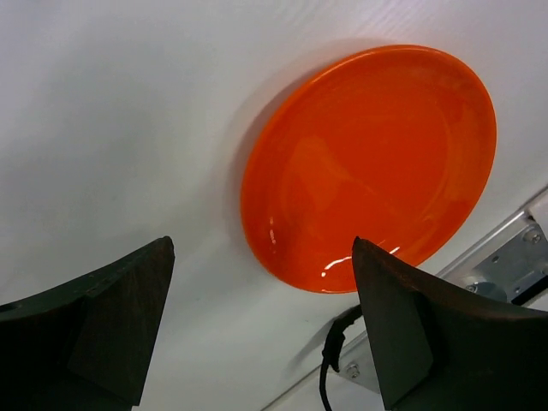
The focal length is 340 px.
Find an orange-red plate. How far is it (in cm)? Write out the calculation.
Position in the image: (368, 163)
Edges: (267, 269), (468, 68)
Size in the image = sqrt((468 - 267)^2 + (269 - 68)^2) = 284 px
Actual size ≈ 14.7 cm
Distance = focal length * actual size / size in the image = 340 * 14.7 / 284 = 17.6 cm
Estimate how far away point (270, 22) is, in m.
0.14
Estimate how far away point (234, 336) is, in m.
0.24
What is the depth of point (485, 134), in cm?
18.7
